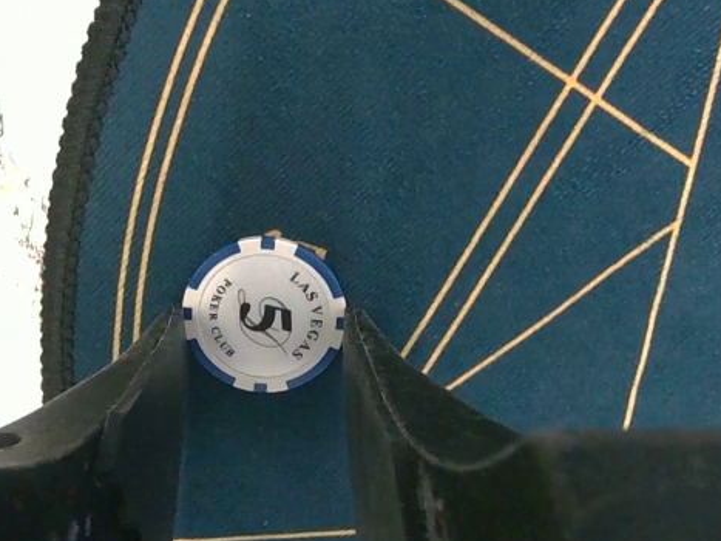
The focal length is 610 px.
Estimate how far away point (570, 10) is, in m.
0.130
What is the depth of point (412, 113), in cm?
13.7
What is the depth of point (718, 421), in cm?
15.6
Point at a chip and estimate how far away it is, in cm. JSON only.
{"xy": [264, 303], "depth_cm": 14.5}
